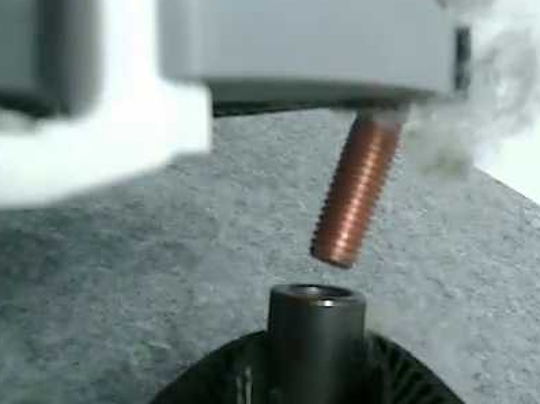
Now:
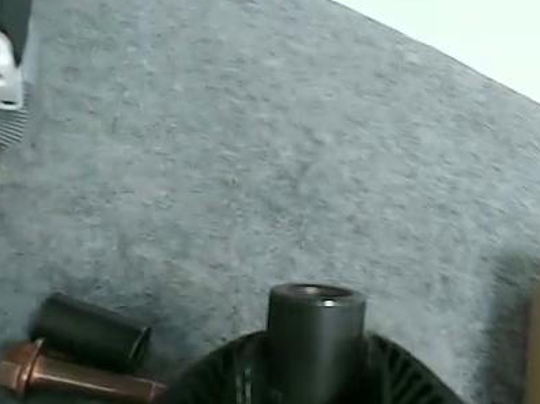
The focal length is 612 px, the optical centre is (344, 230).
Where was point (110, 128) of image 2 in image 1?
[271, 261]
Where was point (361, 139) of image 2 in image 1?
[487, 297]
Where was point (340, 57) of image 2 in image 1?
[471, 216]
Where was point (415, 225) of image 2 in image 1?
[538, 391]
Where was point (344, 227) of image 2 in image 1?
[470, 385]
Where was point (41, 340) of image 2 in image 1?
out of view
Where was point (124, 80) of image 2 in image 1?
[285, 219]
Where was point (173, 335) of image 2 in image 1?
out of view
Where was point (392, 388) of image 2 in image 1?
on the gripper
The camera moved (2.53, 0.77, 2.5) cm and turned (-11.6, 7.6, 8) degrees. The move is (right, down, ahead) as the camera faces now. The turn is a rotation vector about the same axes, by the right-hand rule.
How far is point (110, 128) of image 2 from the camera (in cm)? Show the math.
Same point in image 1: (271, 261)
Lens distortion: small
Without the rotation = (271, 261) rotated by (11.6, -7.6, -8) degrees = (182, 152)
Shift in x = 182 - 110 = 72 px
Pixels from centre = 182 - 344 = -162 px
Depth = (focal length × move right - pixels from centre × move ahead) / shift = (612 × 2.53 - (-162) × 2.5) / 72 = (1548.36 - (-405)) / 72 = 1953.36 / 72 = 27.1 cm
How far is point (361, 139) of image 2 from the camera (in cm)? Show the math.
Same point in image 1: (487, 297)
Lens distortion: small
Without the rotation = (487, 297) rotated by (11.6, -7.6, -8) degrees = (403, 158)
Shift in x = 403 - 361 = 42 px
Pixels from centre = 403 - 344 = 59 px
Depth = (focal length × move right - pixels from centre × move ahead) / shift = (612 × 2.53 - 59 × 2.5) / 42 = (1548.36 - 147.5) / 42 = 1400.86 / 42 = 33.4 cm
